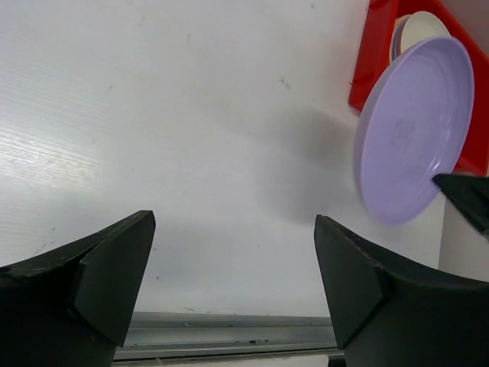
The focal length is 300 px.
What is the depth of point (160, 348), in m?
0.402
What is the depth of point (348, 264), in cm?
10.0
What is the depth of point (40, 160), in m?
0.332
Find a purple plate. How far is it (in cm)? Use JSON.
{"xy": [416, 114], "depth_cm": 33.7}
